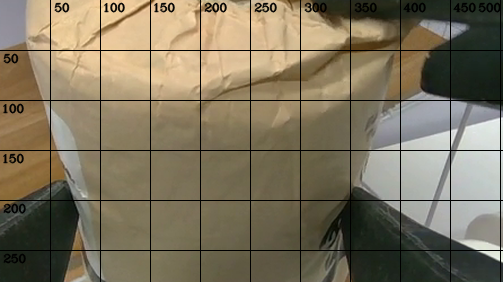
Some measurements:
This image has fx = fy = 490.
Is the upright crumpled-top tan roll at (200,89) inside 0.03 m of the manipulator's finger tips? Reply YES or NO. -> NO.
